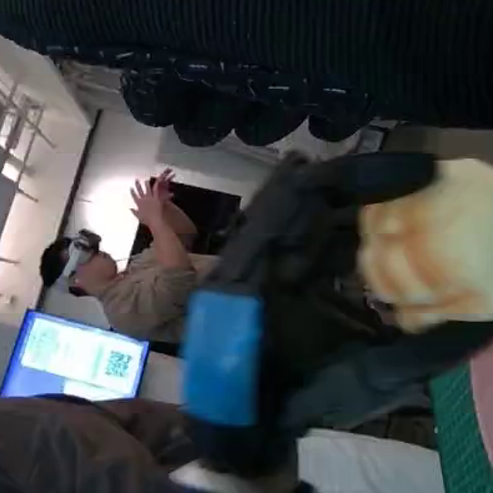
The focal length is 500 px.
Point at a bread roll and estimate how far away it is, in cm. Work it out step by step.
Pixel: (466, 248)
Edge pixels: (446, 161), (466, 319)
Size in pixels = sqrt((466 - 446)**2 + (319 - 161)**2) = 159 px
True size ~ 4.9 cm
Depth = focal length * true size / size in pixels = 500 * 4.9 / 159 = 15.4 cm
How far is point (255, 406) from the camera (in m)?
0.16
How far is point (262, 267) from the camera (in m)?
0.17
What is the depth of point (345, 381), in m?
0.16
